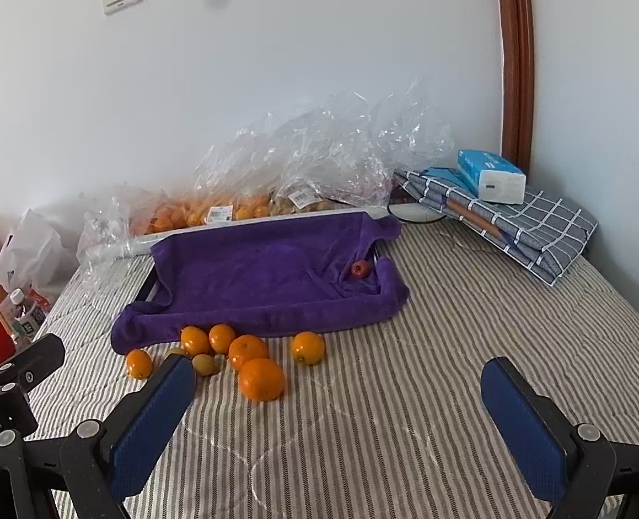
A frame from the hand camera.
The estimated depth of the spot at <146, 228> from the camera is 22.4 inches.
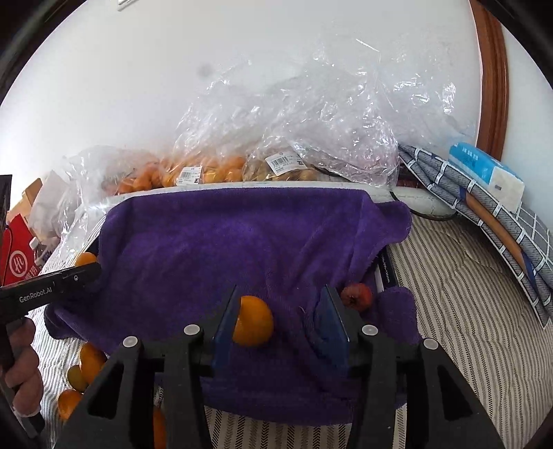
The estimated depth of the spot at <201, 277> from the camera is 7.3 inches.
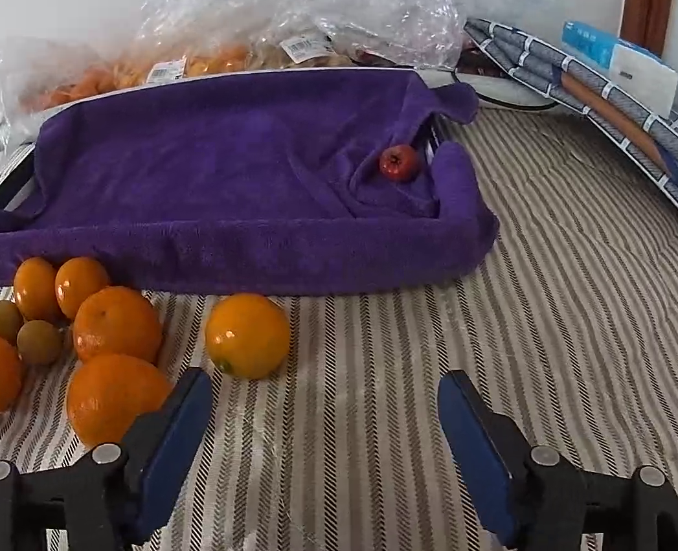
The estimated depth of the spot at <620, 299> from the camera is 7.1 inches.
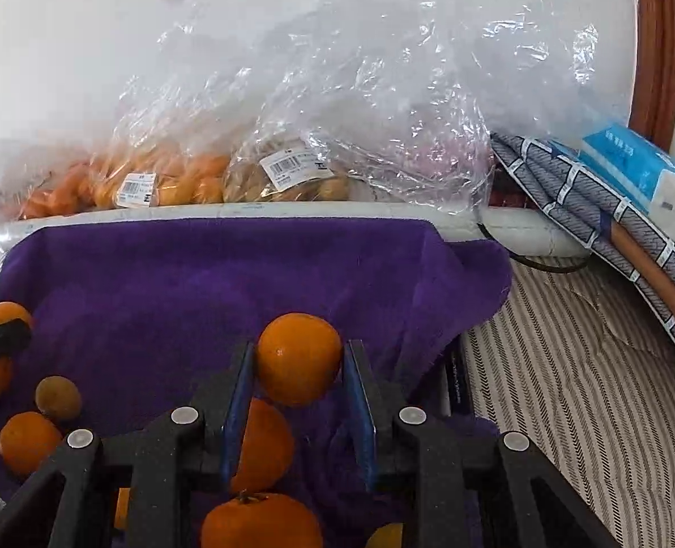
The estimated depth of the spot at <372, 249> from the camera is 8.4 inches.
